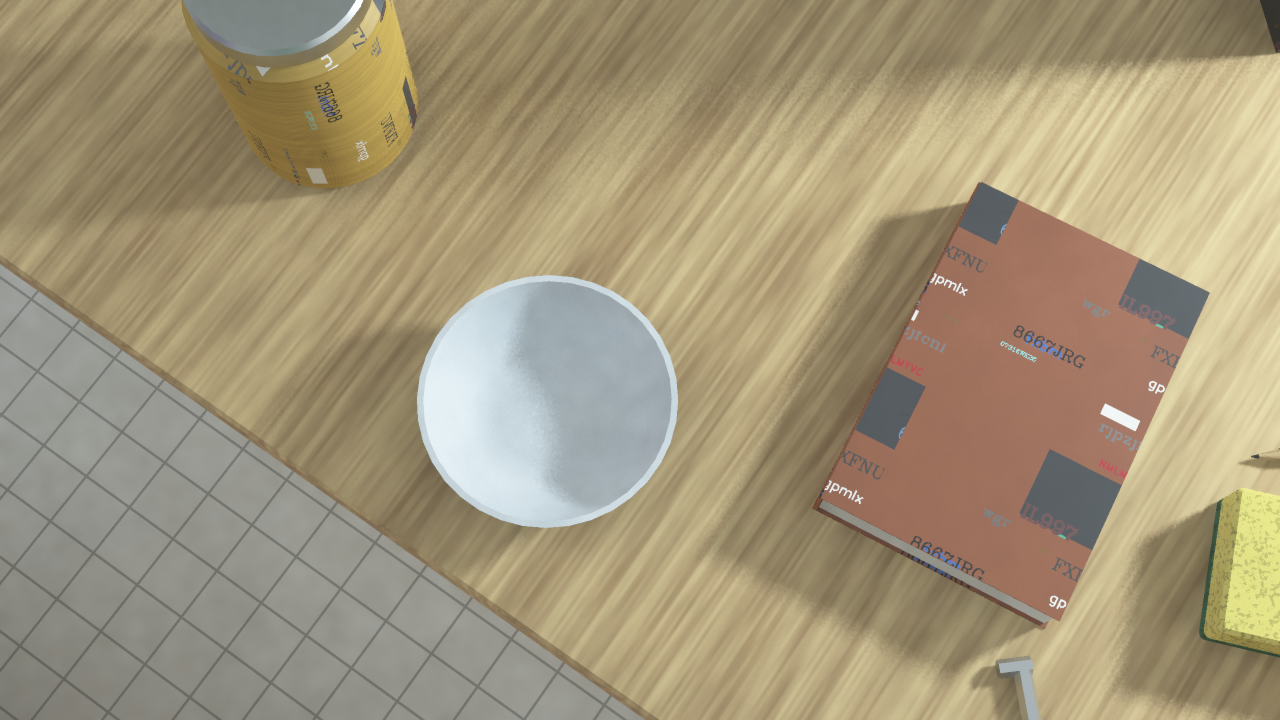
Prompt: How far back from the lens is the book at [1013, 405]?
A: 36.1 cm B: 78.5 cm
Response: B

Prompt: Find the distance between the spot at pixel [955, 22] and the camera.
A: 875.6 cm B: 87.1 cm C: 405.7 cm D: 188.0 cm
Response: B

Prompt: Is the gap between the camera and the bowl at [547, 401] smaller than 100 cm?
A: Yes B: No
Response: A

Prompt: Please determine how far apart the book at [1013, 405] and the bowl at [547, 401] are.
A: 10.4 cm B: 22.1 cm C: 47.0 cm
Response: B

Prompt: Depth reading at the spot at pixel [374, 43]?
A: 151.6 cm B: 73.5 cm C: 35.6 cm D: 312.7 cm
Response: B

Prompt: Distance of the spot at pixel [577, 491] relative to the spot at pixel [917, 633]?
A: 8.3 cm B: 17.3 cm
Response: B

